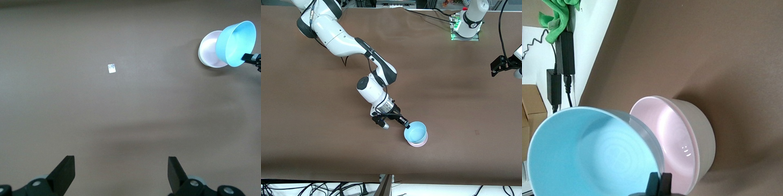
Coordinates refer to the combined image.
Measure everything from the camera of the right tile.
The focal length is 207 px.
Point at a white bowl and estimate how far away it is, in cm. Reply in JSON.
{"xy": [702, 137], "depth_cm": 21.0}
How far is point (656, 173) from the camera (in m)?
0.156
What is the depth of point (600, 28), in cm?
40.9
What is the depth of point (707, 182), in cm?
26.1
